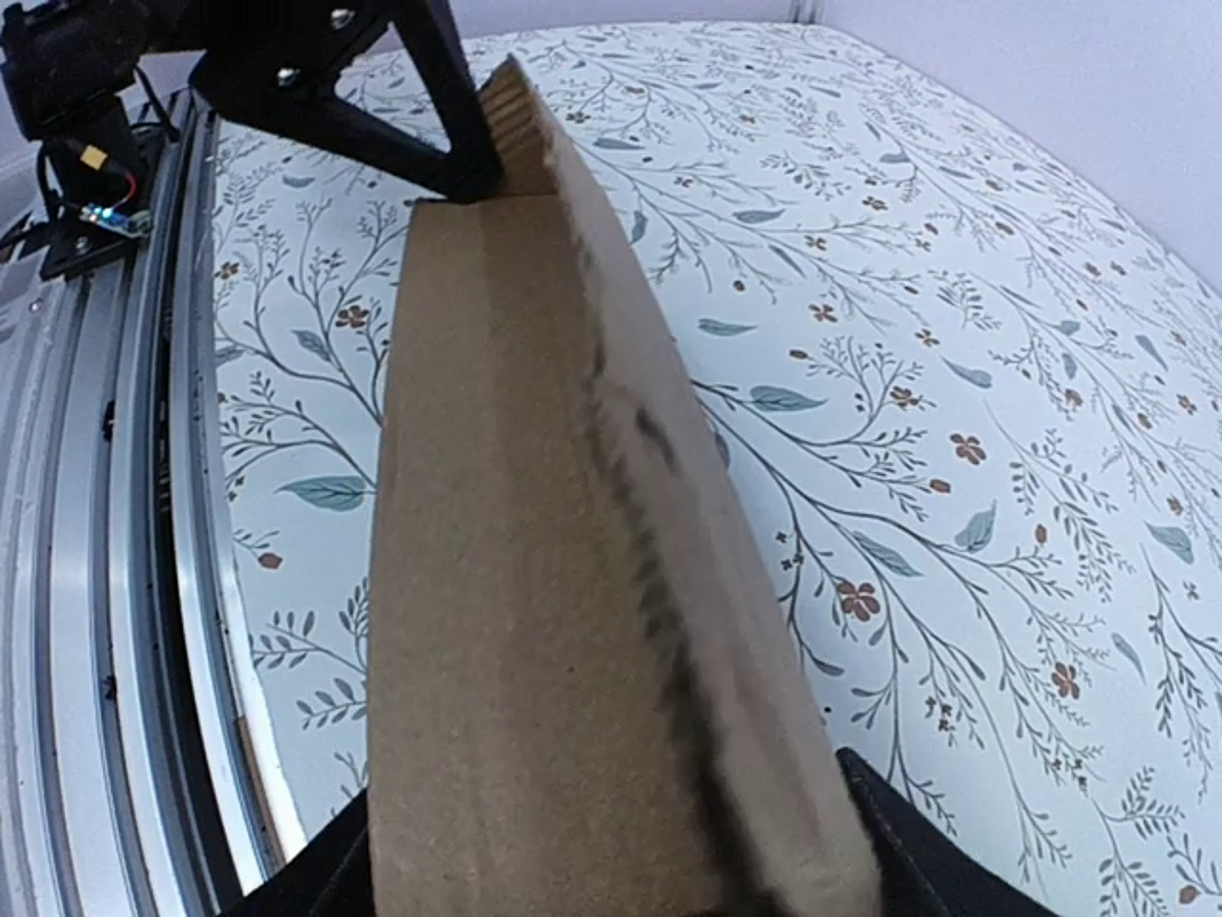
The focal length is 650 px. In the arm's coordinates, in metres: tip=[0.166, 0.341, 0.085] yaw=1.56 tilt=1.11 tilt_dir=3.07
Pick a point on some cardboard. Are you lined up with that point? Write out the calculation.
Cardboard: pixel (600, 744)
Going straight down, the gripper lands at: (621, 790)
Gap right in the image ≈ -0.006 m
Gap up in the image ≈ 0.001 m
Image right, in the arm's axes = (cos(yaw), sin(yaw)) = (cos(1.56), sin(1.56)) = (0.011, 1.000)
Image up, in the arm's axes = (-sin(yaw), cos(yaw)) = (-1.000, 0.011)
Move = gap right * image right + gap up * image up = -0.006 * (0.011, 1.000) + 0.001 * (-1.000, 0.011) = (-0.001, -0.006) m
New position = tip + move = (0.166, 0.341) + (-0.001, -0.006) = (0.165, 0.335) m
Length of the move = sqrt((-0.001)^2 + (-0.006)^2) = 0.006 m
Lined up (within 0.02 m)? 0.006 < 0.02, so yes
